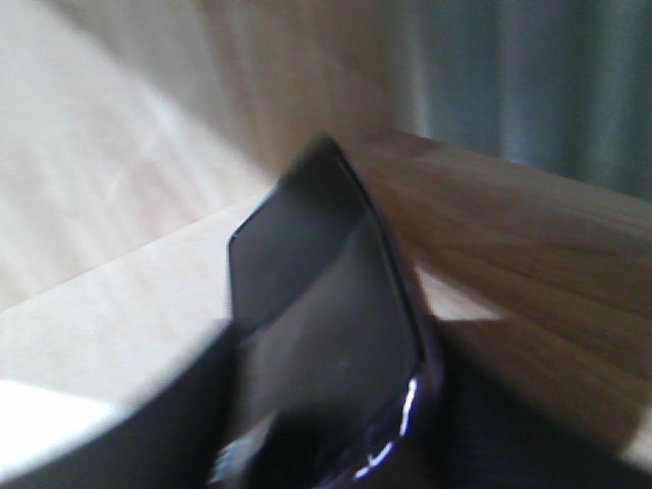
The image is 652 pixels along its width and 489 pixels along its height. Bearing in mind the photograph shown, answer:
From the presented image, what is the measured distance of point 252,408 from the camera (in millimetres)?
114

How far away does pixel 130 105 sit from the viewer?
0.24 metres

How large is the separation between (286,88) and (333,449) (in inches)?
8.81

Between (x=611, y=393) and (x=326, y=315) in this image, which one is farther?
(x=611, y=393)

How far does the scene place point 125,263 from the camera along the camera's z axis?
10.51 inches

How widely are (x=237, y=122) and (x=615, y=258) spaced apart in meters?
0.19

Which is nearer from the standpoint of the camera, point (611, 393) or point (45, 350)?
point (611, 393)

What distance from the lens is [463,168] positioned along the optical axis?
29.6 centimetres

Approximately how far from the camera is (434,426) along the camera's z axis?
10.2cm

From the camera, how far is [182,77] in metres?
0.25

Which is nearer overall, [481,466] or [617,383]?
[481,466]

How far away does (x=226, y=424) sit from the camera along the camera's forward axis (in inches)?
4.26

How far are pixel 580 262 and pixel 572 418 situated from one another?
78 mm

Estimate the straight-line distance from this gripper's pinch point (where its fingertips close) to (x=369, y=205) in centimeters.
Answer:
4.5

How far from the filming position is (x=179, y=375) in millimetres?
88

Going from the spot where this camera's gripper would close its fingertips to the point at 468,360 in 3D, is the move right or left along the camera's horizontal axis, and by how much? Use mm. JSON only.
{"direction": "right", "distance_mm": 26}

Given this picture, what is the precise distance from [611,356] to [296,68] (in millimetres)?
205

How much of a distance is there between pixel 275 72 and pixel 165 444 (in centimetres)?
23.5

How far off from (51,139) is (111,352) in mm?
98

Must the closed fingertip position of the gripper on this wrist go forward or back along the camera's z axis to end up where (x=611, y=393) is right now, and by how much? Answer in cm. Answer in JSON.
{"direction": "forward", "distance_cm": 3.5}

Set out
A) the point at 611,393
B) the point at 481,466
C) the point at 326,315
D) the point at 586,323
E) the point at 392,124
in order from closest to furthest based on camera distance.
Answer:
the point at 481,466 → the point at 326,315 → the point at 611,393 → the point at 586,323 → the point at 392,124

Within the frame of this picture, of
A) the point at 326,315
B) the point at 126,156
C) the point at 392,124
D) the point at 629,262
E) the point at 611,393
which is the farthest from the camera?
the point at 392,124

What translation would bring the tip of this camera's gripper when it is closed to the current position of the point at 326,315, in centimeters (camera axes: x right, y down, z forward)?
(0.0, -0.8, 0.8)

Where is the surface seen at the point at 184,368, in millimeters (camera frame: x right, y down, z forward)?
(-25, 25, 91)

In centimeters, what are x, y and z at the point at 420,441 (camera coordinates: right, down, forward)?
(1.8, 4.1, 9.8)

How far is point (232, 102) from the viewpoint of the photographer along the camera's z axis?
10.45 inches

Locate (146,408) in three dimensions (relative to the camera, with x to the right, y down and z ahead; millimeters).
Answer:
(-27, 27, 78)
